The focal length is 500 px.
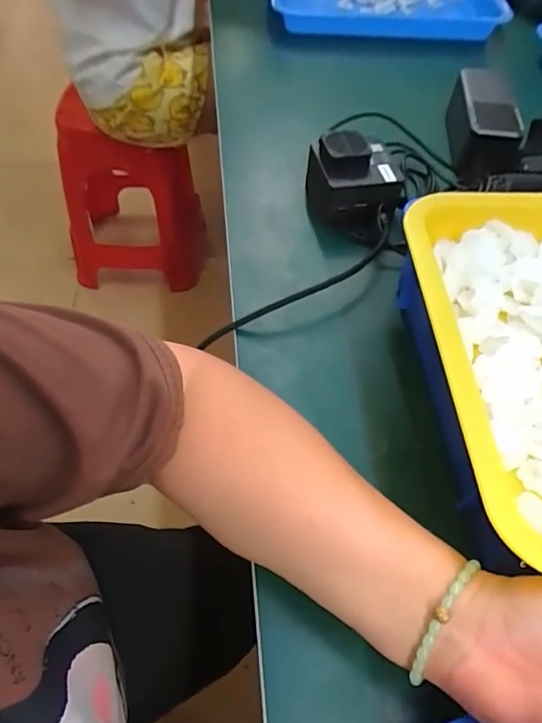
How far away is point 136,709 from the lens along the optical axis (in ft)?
1.610

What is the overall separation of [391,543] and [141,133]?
1.020 m

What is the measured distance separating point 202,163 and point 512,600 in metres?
1.386

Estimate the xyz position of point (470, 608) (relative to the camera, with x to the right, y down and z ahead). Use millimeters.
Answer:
(95, 118, 228)

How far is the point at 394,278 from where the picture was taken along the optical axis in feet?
1.561

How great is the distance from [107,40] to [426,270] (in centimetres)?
85.4

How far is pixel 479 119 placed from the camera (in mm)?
551

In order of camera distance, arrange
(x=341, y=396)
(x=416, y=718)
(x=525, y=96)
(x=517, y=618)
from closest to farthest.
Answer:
(x=517, y=618) < (x=416, y=718) < (x=341, y=396) < (x=525, y=96)

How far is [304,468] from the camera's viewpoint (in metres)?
0.270

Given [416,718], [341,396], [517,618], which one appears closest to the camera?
[517,618]

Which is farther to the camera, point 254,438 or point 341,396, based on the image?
point 341,396

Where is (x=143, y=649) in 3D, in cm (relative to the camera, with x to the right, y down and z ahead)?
(-14.3, 32.5, 52.4)

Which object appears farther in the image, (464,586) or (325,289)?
(325,289)

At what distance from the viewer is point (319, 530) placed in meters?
0.253

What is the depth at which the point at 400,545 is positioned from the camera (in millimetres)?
247

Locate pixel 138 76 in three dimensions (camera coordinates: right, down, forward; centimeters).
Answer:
(-23.9, -50.2, 95.7)

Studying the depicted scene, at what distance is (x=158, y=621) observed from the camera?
543 millimetres

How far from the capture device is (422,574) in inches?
9.33

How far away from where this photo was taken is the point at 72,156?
122.4 centimetres

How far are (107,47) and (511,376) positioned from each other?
93.9 cm

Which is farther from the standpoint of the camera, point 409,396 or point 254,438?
point 409,396

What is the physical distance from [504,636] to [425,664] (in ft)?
0.130

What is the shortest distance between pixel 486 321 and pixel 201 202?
4.316 feet
